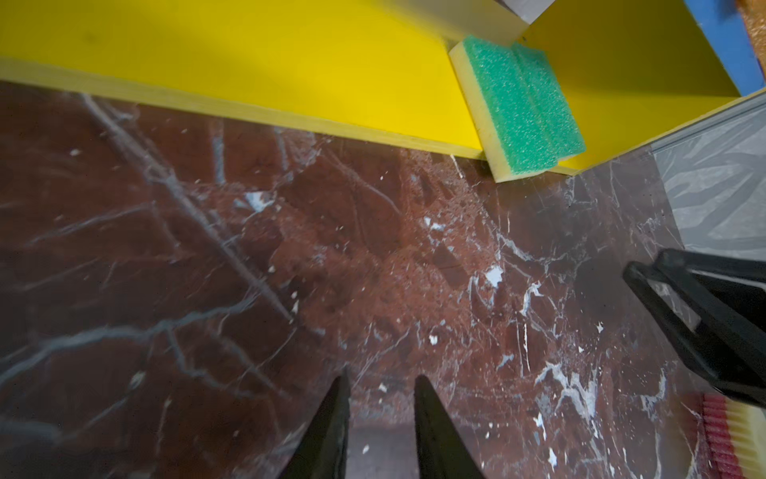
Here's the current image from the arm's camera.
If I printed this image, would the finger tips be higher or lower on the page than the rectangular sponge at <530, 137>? lower
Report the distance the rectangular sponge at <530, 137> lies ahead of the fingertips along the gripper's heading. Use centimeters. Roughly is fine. roughly 18 centimetres
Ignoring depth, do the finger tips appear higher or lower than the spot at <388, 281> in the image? lower
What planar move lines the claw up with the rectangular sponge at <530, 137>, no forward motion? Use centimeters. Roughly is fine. right 13 centimetres, up 6 centimetres
